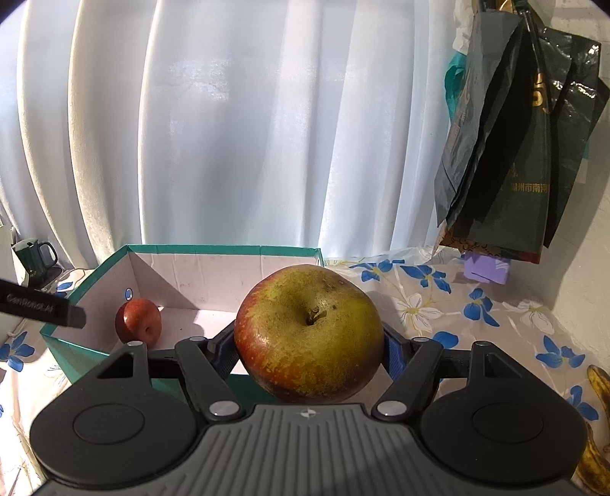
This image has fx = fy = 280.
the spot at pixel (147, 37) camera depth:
0.30 meters
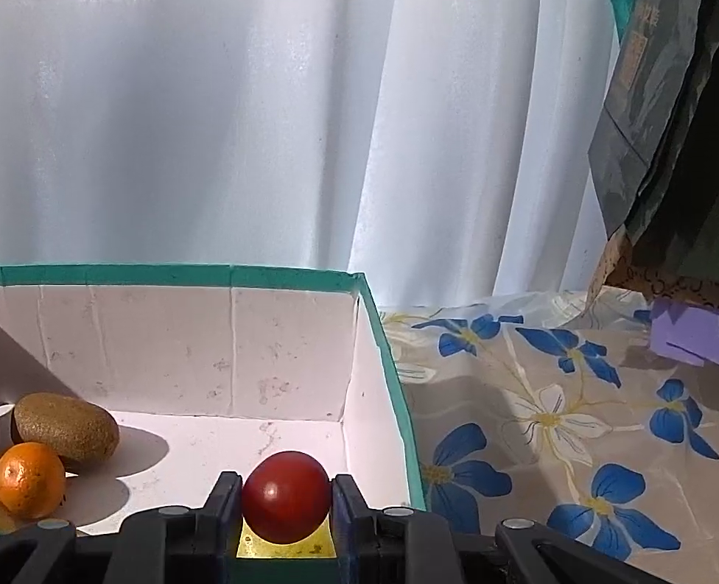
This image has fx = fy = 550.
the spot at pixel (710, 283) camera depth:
0.34 meters
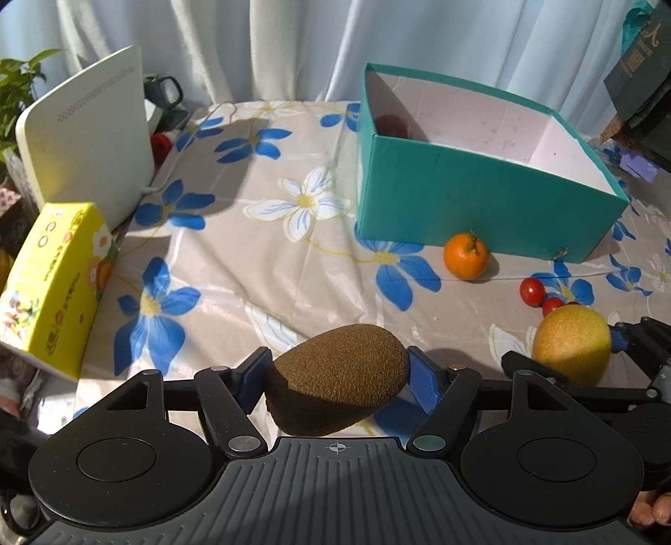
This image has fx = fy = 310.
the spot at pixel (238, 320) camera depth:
0.23 meters
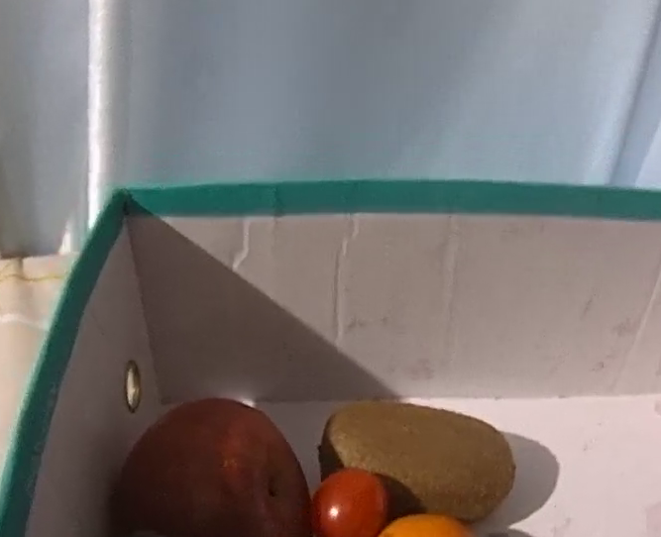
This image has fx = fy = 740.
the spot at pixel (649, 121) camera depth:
0.44 meters
